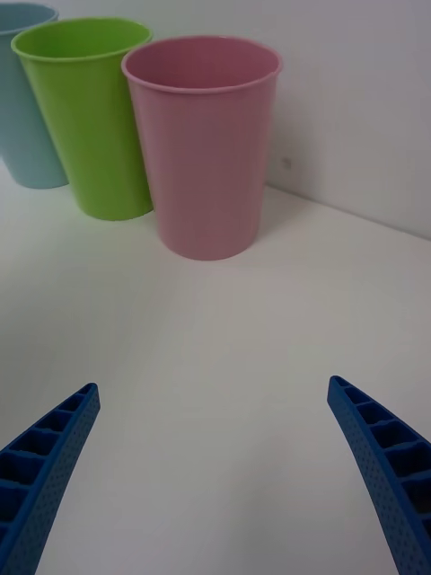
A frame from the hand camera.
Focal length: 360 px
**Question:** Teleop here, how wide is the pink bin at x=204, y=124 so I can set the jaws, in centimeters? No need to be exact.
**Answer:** 14

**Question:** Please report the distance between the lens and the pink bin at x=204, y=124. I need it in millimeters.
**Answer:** 335

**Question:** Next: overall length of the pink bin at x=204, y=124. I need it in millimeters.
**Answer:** 261

